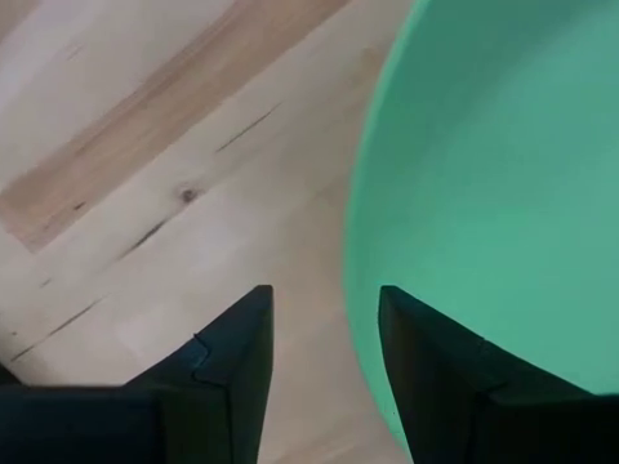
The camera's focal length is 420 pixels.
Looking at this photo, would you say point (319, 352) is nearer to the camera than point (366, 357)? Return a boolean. false
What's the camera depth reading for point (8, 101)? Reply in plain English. Point (8, 101) sits about 5.4 inches away.
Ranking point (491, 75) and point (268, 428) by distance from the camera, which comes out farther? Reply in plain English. I think point (268, 428).
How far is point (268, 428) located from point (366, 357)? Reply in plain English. Around 2.8 inches, point to point.
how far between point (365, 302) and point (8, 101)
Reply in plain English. About 5.4 inches, straight-line.
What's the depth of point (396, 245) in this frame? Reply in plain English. Point (396, 245) sits about 5.5 inches away.
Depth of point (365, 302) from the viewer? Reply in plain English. Looks like 5.4 inches.
